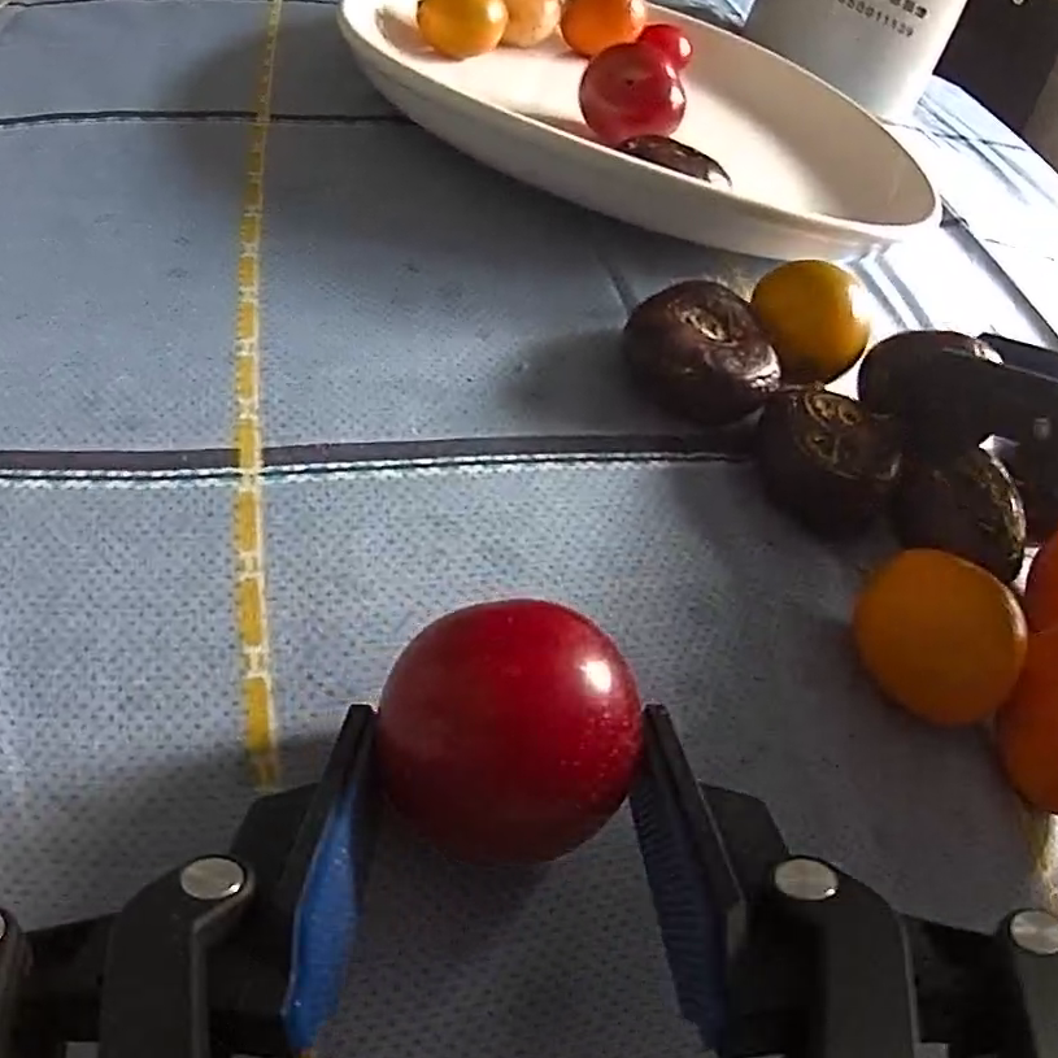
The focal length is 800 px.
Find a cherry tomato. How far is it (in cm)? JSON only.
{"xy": [505, 741], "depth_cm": 9.5}
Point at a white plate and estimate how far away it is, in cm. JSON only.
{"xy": [823, 184], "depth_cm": 31.5}
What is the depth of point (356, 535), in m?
0.15
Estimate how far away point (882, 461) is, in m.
0.18
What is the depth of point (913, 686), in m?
0.14
